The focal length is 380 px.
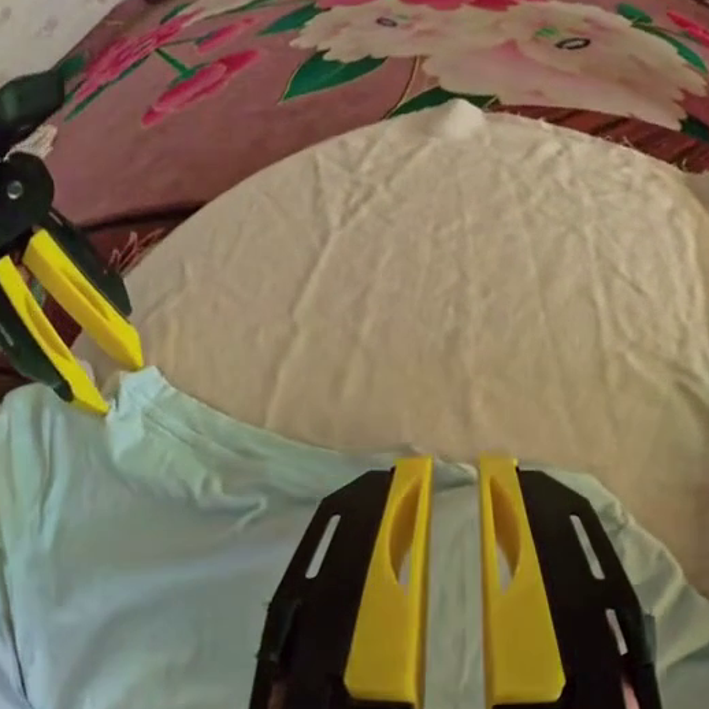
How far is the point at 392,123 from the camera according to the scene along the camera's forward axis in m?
0.34

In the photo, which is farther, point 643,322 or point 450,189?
point 450,189

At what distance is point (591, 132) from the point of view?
0.30 metres

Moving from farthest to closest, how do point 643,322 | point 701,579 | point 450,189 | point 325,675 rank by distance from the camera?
1. point 450,189
2. point 643,322
3. point 701,579
4. point 325,675

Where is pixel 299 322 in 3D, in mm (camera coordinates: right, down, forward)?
(-38, -23, 272)

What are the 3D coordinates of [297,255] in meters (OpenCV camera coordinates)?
(-0.044, -0.075, 0.295)

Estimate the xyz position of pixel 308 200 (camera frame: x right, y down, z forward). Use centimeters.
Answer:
(-4.1, -12.6, 31.4)

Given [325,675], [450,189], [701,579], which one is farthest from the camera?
[450,189]

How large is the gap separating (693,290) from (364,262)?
25.6cm

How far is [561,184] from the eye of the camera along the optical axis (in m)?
0.28

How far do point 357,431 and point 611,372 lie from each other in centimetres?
17.3

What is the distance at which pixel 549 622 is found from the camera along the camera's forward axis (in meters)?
0.05

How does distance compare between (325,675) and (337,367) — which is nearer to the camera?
(325,675)

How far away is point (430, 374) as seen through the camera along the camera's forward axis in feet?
0.79

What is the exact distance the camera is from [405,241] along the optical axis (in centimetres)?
28.3

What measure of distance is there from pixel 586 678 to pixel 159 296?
0.35 m

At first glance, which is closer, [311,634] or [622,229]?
[311,634]

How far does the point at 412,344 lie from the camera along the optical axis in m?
0.25

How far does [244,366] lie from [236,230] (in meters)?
0.12

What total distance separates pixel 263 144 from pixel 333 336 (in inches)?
13.88

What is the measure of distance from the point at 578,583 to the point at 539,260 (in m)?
0.25

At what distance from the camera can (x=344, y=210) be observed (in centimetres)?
30.4

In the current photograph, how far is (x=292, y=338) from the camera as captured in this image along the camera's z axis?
10.54 inches
